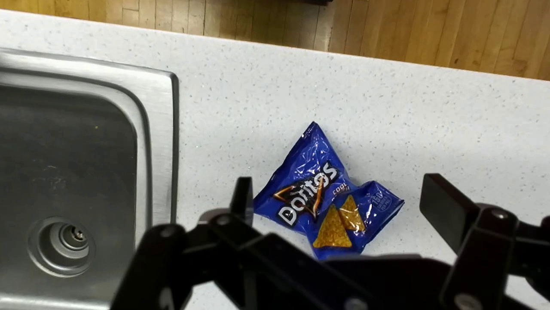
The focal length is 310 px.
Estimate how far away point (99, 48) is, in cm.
34.1
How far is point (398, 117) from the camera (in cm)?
36.7
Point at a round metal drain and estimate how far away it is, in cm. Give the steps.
Location: (62, 246)
Endpoints: (29, 234), (91, 260)
Apparent size = √((91 - 29)² + (260 - 234)²) = 67 px
True size ≈ 11.2 cm
Depth = focal length × true size / apparent size = 310 × 11.2 / 67 = 51.8 cm
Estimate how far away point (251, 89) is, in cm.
35.5
